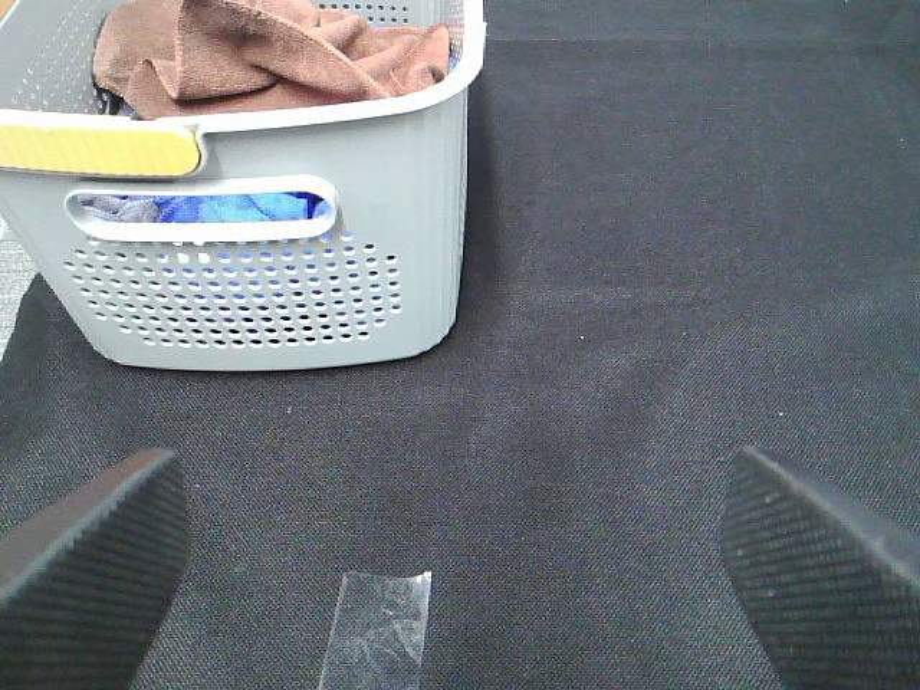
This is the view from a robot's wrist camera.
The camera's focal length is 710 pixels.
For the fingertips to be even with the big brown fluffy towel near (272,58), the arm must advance 39 cm.
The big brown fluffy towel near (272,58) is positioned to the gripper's left.
